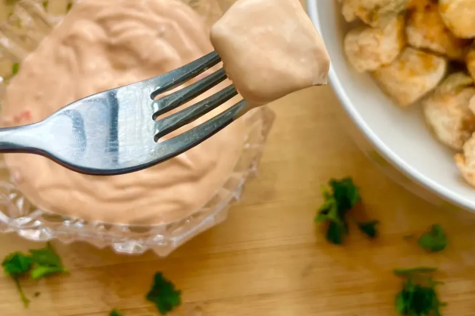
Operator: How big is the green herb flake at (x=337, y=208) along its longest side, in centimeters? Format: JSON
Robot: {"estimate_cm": 2.5}
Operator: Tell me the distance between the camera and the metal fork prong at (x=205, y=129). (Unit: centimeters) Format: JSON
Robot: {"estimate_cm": 28.6}
